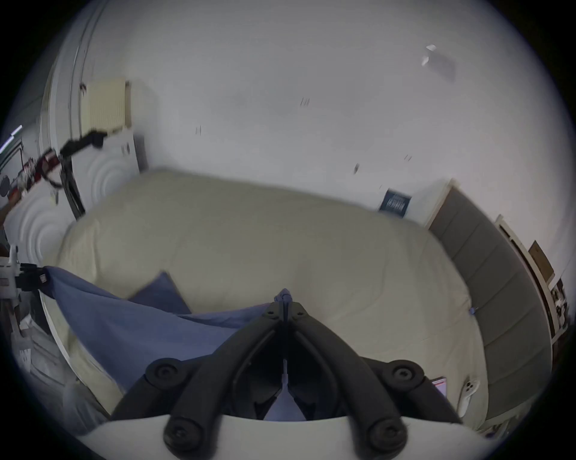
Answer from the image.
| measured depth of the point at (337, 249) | 65.7 cm |
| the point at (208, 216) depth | 72.2 cm |
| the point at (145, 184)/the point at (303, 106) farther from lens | The point at (145, 184) |
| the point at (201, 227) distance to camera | 64.6 cm |
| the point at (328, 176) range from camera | 90.0 cm |
